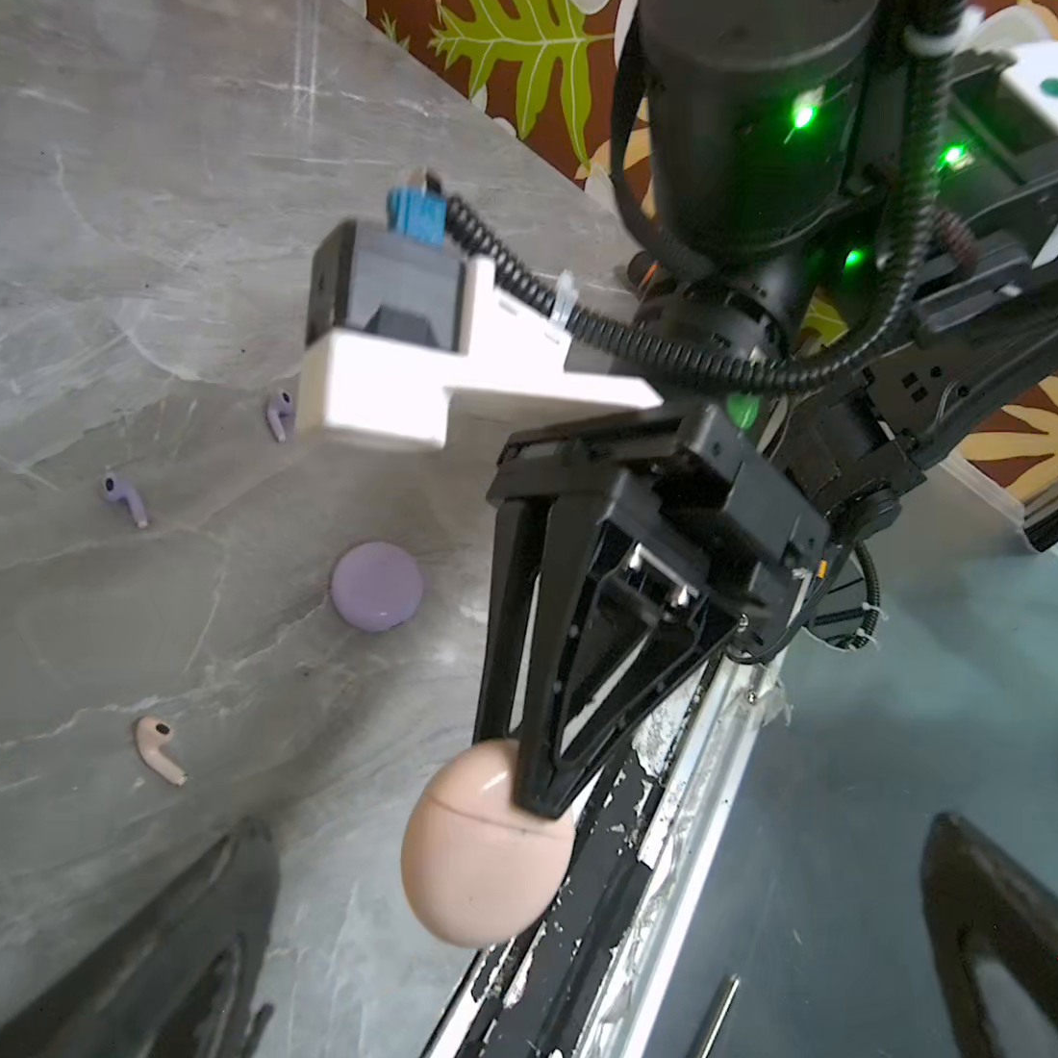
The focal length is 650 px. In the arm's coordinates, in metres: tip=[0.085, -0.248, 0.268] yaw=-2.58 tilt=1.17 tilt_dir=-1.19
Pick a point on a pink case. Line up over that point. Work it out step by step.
Pink case: at (479, 860)
Going straight down, the gripper lands at: (443, 934)
Error right in the image ≈ 0.005 m
Error up in the image ≈ 0.015 m
Image right, in the arm's axes = (cos(yaw), sin(yaw)) = (cos(-2.58), sin(-2.58)) = (-0.846, -0.533)
Image up, in the arm's axes = (-sin(yaw), cos(yaw)) = (0.533, -0.846)
Move = error right × image right + error up × image up = 0.005 × (-0.846, -0.533) + 0.015 × (0.533, -0.846) = (0.004, -0.015) m
Goal = tip + move = (0.085, -0.248) + (0.004, -0.015) = (0.089, -0.263) m
Distance to move = √(0.004² + (-0.015)²) = 0.016 m
Already lined up (within 0.02 m)? 0.016 < 0.02, so yes
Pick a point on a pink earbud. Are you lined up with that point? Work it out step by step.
Pink earbud: at (152, 752)
Going straight down, the gripper lands at: (443, 934)
Error right in the image ≈ -0.109 m
Error up in the image ≈ 0.077 m
Image right, in the arm's axes = (cos(yaw), sin(yaw)) = (cos(-2.58), sin(-2.58)) = (-0.846, -0.533)
Image up, in the arm's axes = (-sin(yaw), cos(yaw)) = (0.533, -0.846)
Move = error right × image right + error up × image up = -0.109 × (-0.846, -0.533) + 0.077 × (0.533, -0.846) = (0.133, -0.007) m
Goal = tip + move = (0.085, -0.248) + (0.133, -0.007) = (0.218, -0.255) m
Distance to move = √(0.133² + (-0.007)²) = 0.133 m
Lined up (within 0.02 m)? 0.133 ≥ 0.02, so no
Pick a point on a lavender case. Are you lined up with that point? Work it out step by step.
Lavender case: at (378, 587)
Going straight down, the gripper lands at: (443, 934)
Error right in the image ≈ -0.028 m
Error up in the image ≈ 0.166 m
Image right, in the arm's axes = (cos(yaw), sin(yaw)) = (cos(-2.58), sin(-2.58)) = (-0.846, -0.533)
Image up, in the arm's axes = (-sin(yaw), cos(yaw)) = (0.533, -0.846)
Move = error right × image right + error up × image up = -0.028 × (-0.846, -0.533) + 0.166 × (0.533, -0.846) = (0.112, -0.126) m
Goal = tip + move = (0.085, -0.248) + (0.112, -0.126) = (0.197, -0.374) m
Distance to move = √(0.112² + (-0.126)²) = 0.169 m
Lined up (within 0.02 m)? 0.169 ≥ 0.02, so no
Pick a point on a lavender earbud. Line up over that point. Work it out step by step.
Lavender earbud: at (128, 496)
Going straight down, the gripper lands at: (443, 934)
Error right in the image ≈ -0.164 m
Error up in the image ≈ 0.195 m
Image right, in the arm's axes = (cos(yaw), sin(yaw)) = (cos(-2.58), sin(-2.58)) = (-0.846, -0.533)
Image up, in the arm's axes = (-sin(yaw), cos(yaw)) = (0.533, -0.846)
Move = error right × image right + error up × image up = -0.164 × (-0.846, -0.533) + 0.195 × (0.533, -0.846) = (0.243, -0.078) m
Goal = tip + move = (0.085, -0.248) + (0.243, -0.078) = (0.328, -0.326) m
Distance to move = √(0.243² + (-0.078)²) = 0.255 m
Already lined up (within 0.02 m)? 0.255 ≥ 0.02, so no
